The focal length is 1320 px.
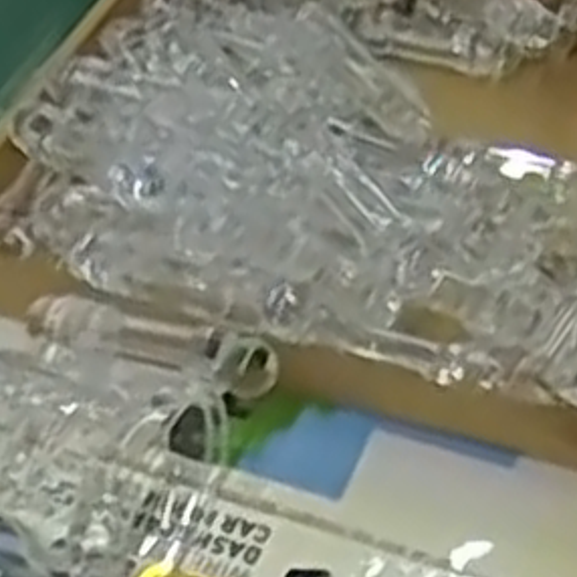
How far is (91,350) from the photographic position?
501 millimetres

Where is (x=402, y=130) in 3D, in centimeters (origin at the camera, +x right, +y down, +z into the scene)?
(5.2, -7.3, 60.0)

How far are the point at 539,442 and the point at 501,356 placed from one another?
0.129 ft

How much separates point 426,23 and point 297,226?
0.20 m

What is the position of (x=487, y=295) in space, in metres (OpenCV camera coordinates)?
(0.078, 0.003, 0.510)

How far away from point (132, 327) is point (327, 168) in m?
0.10

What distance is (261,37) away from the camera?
617mm

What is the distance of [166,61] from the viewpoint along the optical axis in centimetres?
59.4

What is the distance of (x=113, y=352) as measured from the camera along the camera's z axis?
1.638 feet

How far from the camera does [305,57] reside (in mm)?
611

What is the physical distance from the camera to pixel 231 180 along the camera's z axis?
0.53 metres

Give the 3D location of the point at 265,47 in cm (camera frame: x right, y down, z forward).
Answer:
(-1.1, -11.3, 61.8)

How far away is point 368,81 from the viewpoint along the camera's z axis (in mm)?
606

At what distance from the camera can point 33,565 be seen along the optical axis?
45.2cm

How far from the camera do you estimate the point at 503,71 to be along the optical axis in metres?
0.66

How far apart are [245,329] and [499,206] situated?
124mm

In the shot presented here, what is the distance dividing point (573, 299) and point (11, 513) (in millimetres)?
233

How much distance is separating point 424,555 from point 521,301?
0.10m
